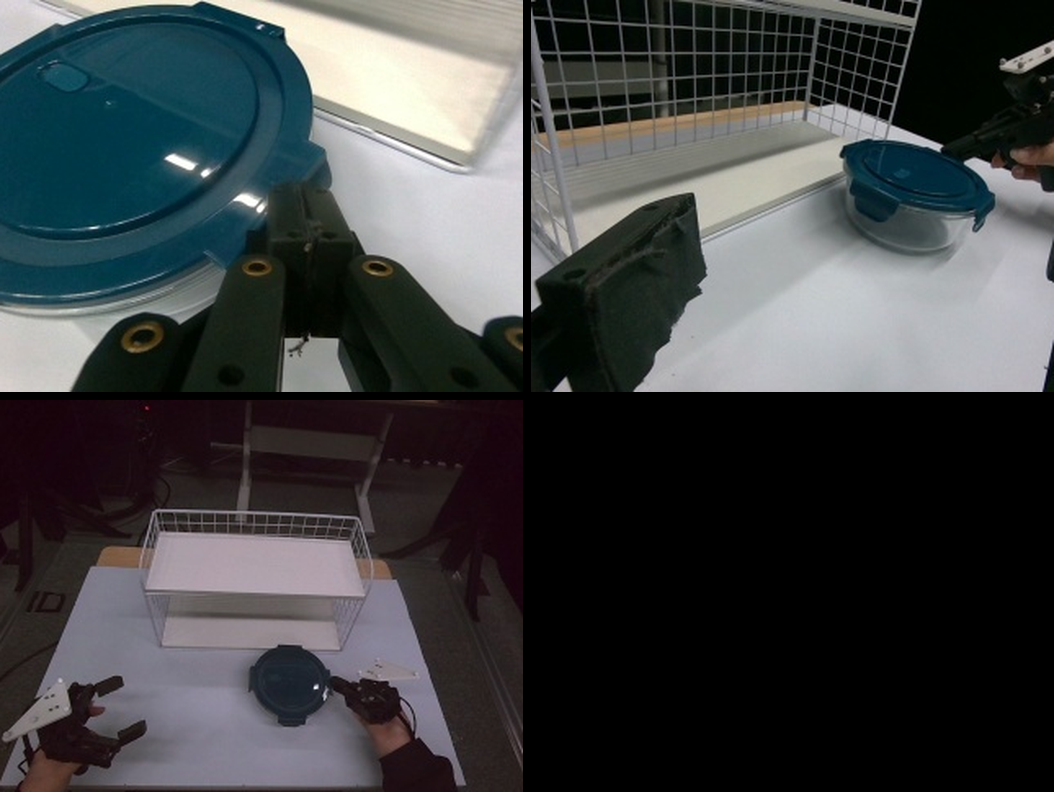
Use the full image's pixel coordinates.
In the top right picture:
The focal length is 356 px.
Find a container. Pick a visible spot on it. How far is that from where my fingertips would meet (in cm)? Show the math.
Where the fingertips would meet: at (871, 220), depth ≈ 11.4 cm
Container: at (912, 196), depth ≈ 32.3 cm
Forward = object depth − fingertip depth = 32.3 − 11.4 = 20.9 cm
Right of the fingertips ≈ 5.5 cm
Down from the fingertips ≈ -0.7 cm
Distance = √(forward² + right² + down²) = √(20.9² + 5.5² + (-0.7)²) = 21.6 cm
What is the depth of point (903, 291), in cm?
29.7
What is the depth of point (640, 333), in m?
0.066
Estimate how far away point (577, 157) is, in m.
0.360
